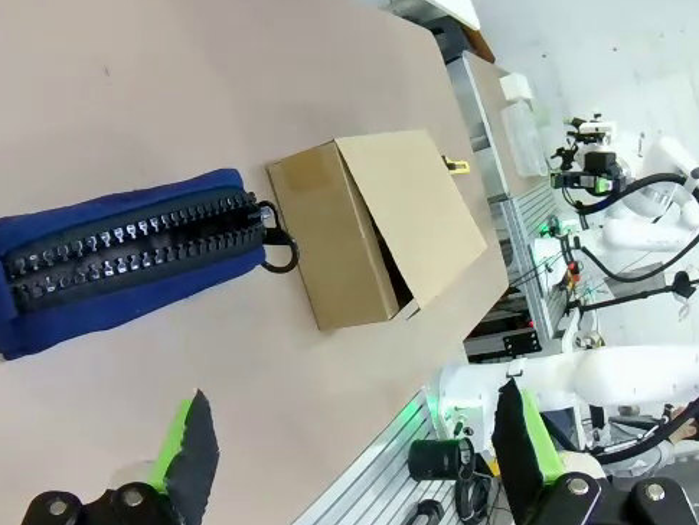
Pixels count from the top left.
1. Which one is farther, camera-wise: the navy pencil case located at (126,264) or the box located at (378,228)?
the box
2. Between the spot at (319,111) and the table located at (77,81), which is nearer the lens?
the table located at (77,81)
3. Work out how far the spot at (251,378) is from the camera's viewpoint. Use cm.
45.4 centimeters
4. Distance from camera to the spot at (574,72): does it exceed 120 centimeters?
yes
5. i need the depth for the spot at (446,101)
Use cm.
103.0 centimeters
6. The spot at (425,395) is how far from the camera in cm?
99.2 centimeters
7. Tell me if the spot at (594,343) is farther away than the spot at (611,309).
no
